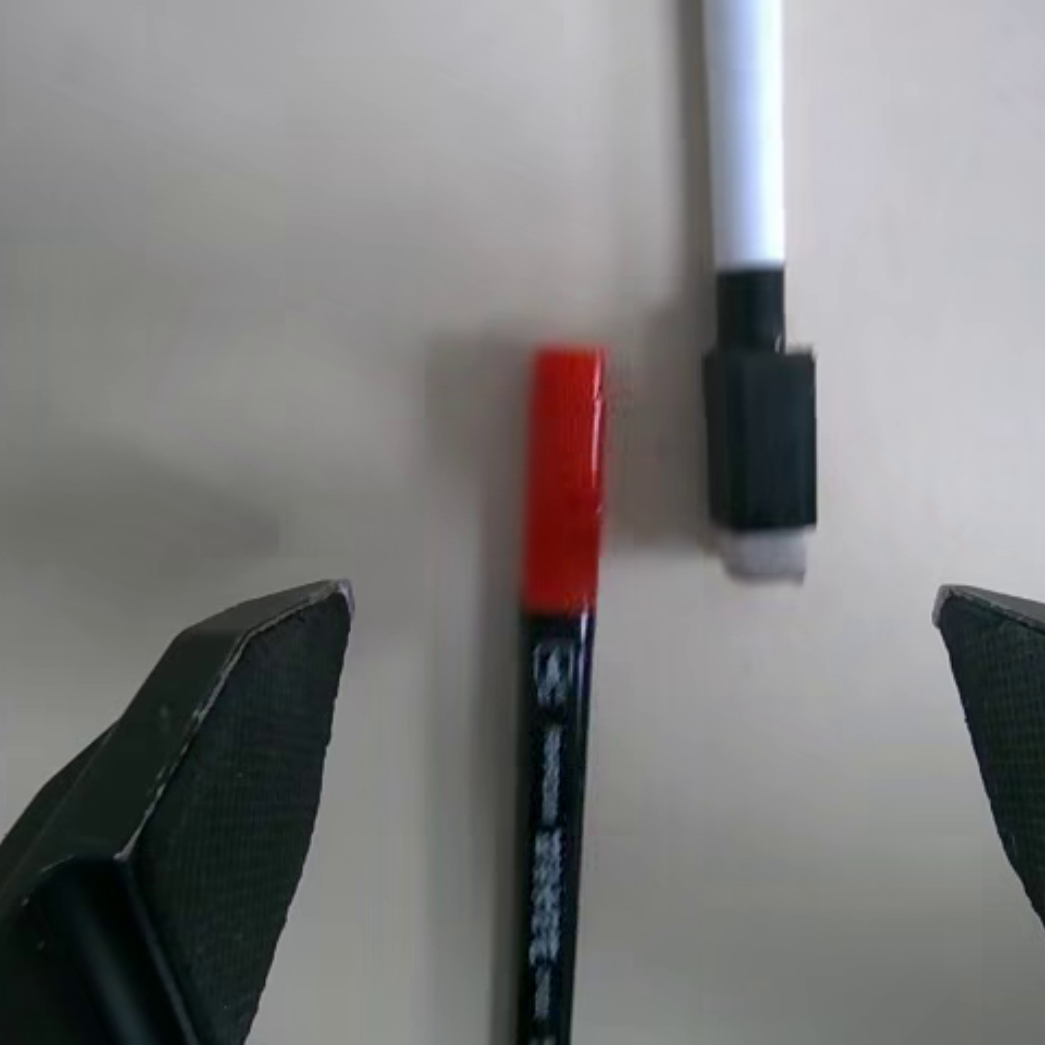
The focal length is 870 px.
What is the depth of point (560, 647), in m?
0.116
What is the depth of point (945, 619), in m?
0.100
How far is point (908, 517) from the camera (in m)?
0.116
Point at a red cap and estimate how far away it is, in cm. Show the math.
Pixel: (567, 397)
Endpoints: (559, 611), (571, 346)
Size in the image = sqrt((571 - 559)^2 + (611 - 346)^2) = 265 px
Physical size: about 3.5 cm
Distance = focal length * physical size / size in the image = 870 * 3.5 / 265 = 11.5 cm
